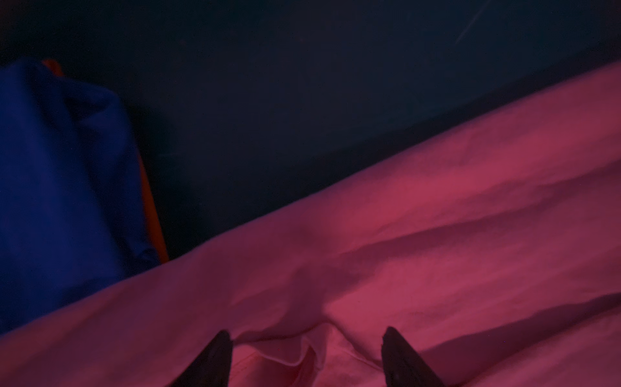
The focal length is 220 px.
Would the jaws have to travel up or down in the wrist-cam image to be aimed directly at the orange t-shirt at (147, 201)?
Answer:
Up.
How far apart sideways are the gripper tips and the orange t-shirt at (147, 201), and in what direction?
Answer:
Left 0.090 meters.
